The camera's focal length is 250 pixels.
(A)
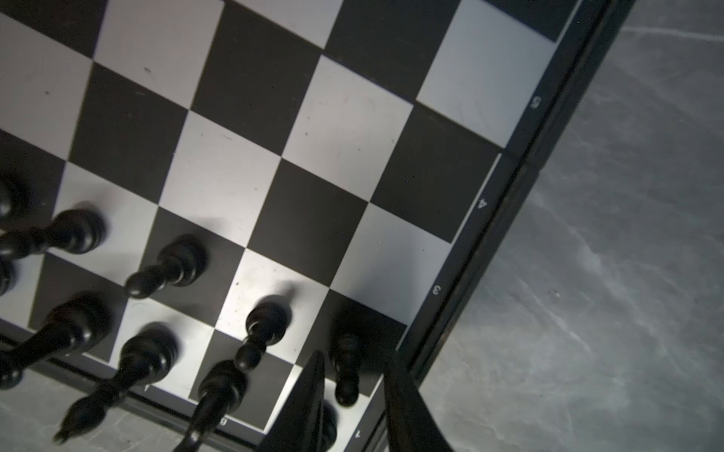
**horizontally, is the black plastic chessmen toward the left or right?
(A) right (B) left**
(B) left

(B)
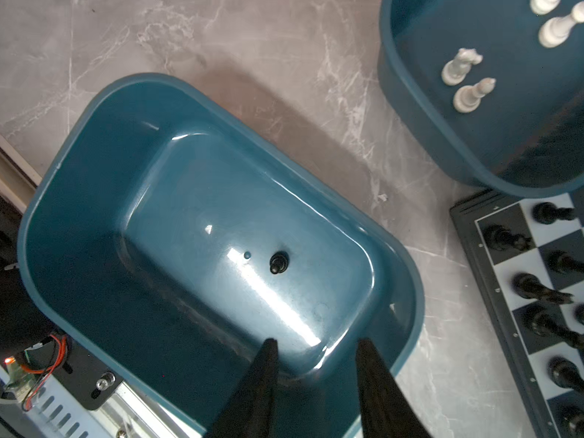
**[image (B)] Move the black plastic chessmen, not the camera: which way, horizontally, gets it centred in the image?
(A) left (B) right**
(A) left

